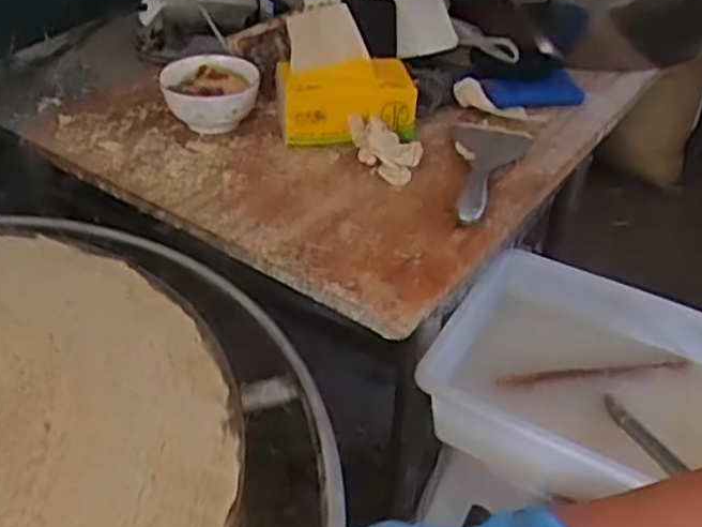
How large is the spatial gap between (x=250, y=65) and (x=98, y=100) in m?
0.23

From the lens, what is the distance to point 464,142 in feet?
3.09

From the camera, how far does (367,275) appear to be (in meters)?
0.75

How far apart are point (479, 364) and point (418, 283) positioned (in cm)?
23.1

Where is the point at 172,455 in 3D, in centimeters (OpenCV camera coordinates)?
(-12.9, 13.9, 55.9)

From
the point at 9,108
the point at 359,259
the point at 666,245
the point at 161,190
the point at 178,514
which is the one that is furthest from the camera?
the point at 666,245

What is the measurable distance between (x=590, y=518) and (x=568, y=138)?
26.52 inches

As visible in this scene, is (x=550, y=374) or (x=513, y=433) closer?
(x=513, y=433)

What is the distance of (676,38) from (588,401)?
520mm

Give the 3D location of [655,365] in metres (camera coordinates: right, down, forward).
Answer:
(0.359, 0.121, 0.907)

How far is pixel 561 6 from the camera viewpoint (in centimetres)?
105.6

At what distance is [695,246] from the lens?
5.578ft

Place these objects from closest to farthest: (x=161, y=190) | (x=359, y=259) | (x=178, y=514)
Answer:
1. (x=178, y=514)
2. (x=359, y=259)
3. (x=161, y=190)

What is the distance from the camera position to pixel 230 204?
2.772ft

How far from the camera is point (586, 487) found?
801 mm

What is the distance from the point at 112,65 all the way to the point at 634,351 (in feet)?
2.82

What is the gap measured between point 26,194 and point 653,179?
4.252 feet

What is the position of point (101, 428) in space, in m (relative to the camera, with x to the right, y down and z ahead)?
(-0.188, 0.124, 0.581)

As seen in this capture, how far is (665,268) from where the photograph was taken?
146.2cm

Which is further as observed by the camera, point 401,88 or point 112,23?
point 112,23

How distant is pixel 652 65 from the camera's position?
1089mm

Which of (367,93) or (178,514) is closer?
(178,514)

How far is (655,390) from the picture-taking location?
2.904ft
